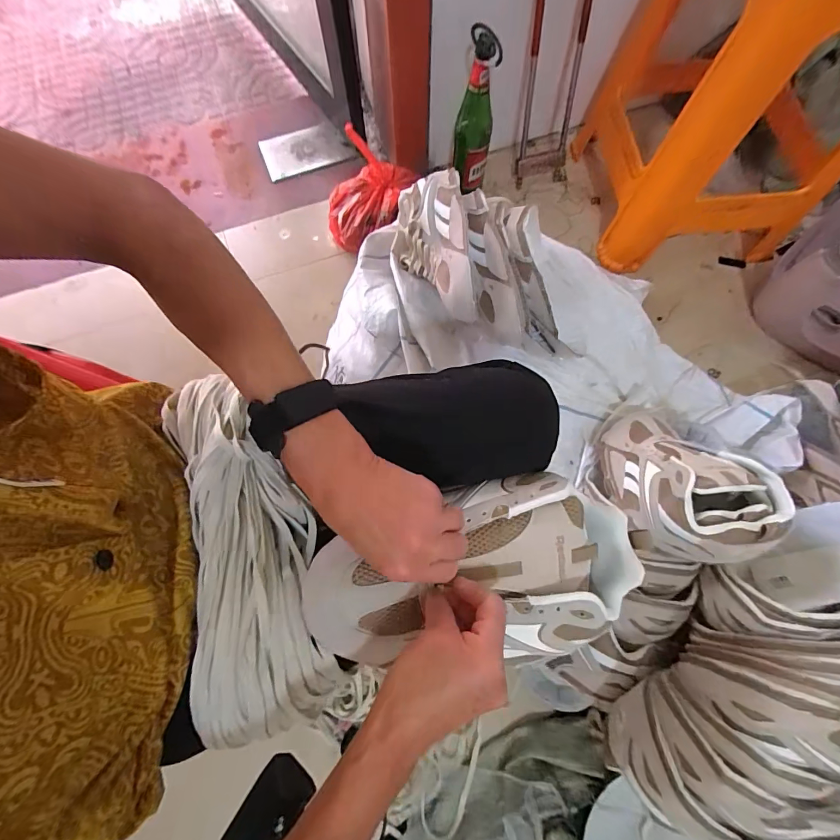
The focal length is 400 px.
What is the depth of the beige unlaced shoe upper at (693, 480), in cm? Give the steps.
Endpoints: (592, 445), (784, 536)
Physical size ≈ 29.7 cm
Size in the image = sqrt((784 - 592)^2 + (536 - 445)^2) = 212 px
Distance from the camera = focal length * physical size / size in the image = 400 * 29.7 / 212 = 56.0 cm
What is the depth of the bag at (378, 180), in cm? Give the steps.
Endpoints: (347, 123), (356, 254)
Physical size ≈ 25.3 cm
Size in the image = sqrt((356 - 347)^2 + (254 - 123)^2) = 131 px
Distance from the camera = focal length * physical size / size in the image = 400 * 25.3 / 131 = 77.3 cm
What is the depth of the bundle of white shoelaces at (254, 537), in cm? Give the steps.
Endpoints: (221, 374), (256, 741)
Physical size ≈ 30.4 cm
Size in the image = sqrt((256 - 221)^2 + (741 - 374)^2) = 369 px
Distance from the camera = focal length * physical size / size in the image = 400 * 30.4 / 369 = 33.0 cm
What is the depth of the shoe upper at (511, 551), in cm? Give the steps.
Endpoints: (303, 617), (631, 547)
Physical size ≈ 26.5 cm
Size in the image = sqrt((631 - 303)^2 + (617 - 547)^2) = 335 px
Distance from the camera = focal length * physical size / size in the image = 400 * 26.5 / 335 = 31.6 cm
